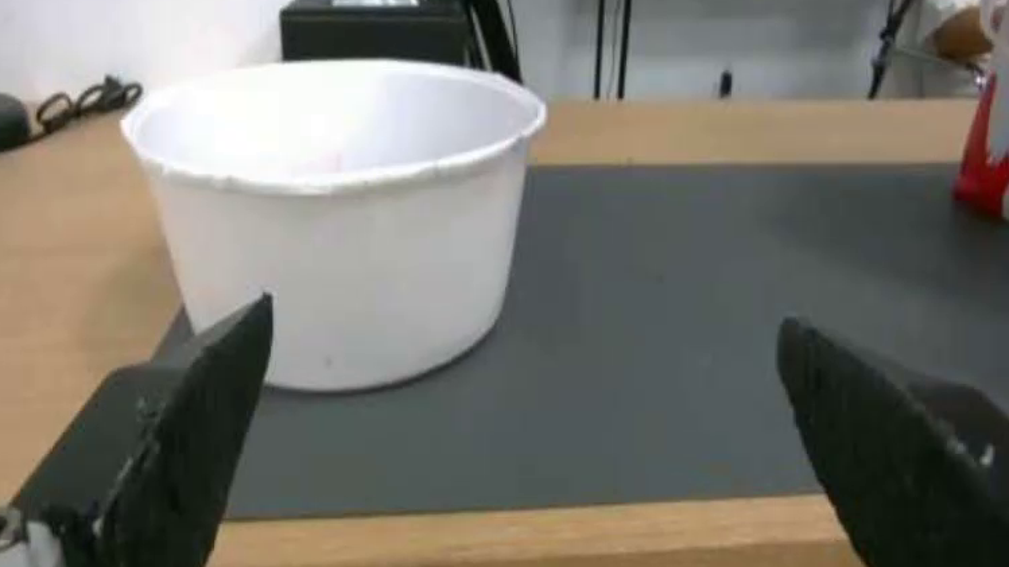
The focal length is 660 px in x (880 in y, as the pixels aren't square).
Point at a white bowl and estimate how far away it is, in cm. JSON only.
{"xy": [380, 191], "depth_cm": 29.5}
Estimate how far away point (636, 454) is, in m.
0.312
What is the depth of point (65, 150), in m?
0.663
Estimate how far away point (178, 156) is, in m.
0.393
